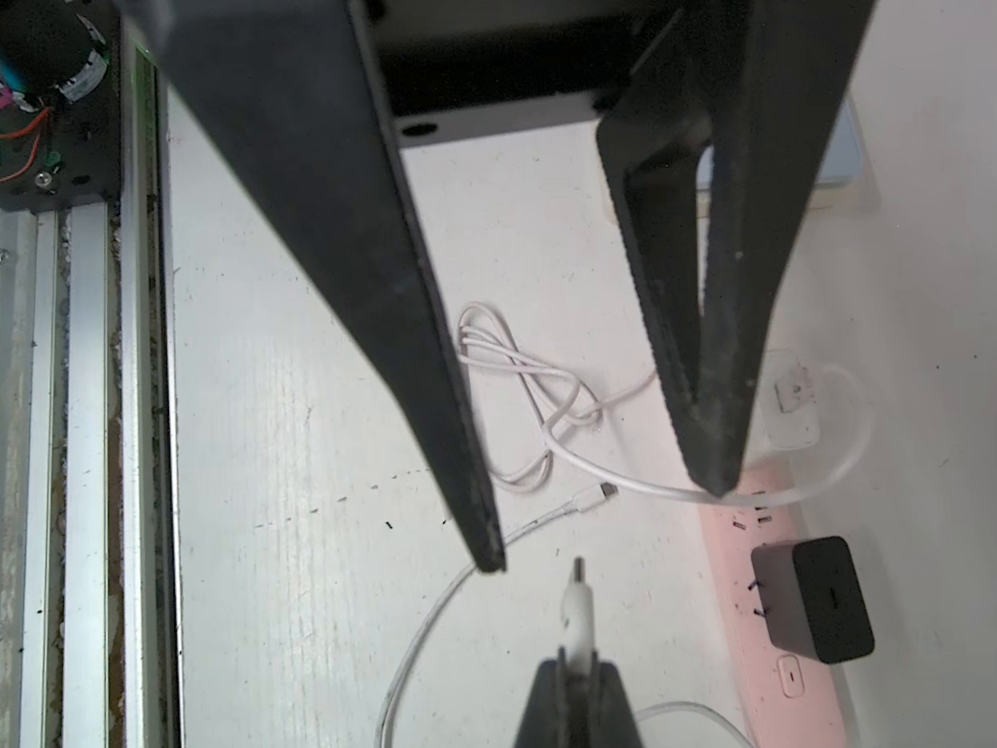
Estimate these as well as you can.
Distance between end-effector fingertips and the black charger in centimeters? About 18.8 centimetres
